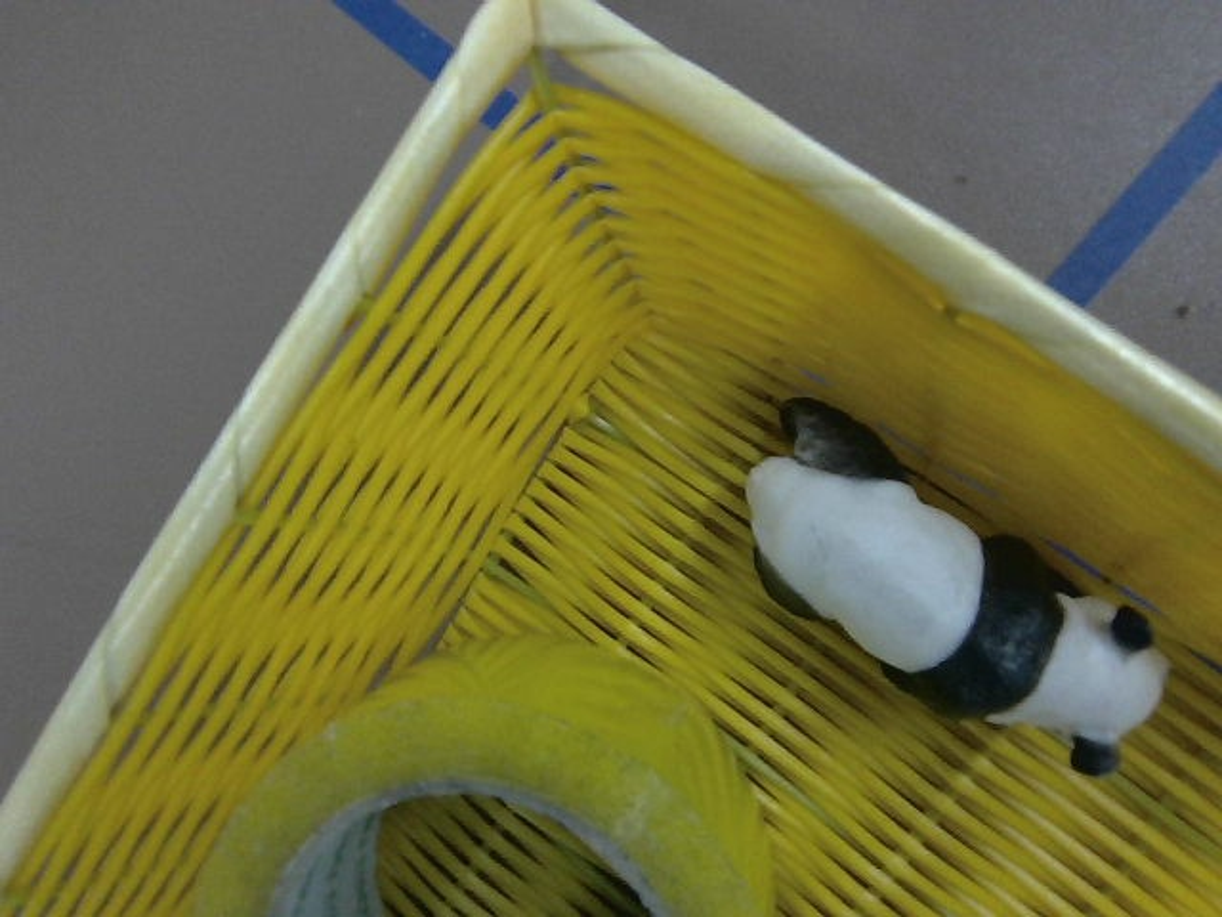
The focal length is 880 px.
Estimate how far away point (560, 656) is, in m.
0.189
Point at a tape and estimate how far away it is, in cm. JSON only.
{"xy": [558, 726], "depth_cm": 15.6}
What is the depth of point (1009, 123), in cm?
19.8
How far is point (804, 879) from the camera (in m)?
0.200
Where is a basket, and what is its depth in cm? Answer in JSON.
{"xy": [506, 419], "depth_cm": 19.8}
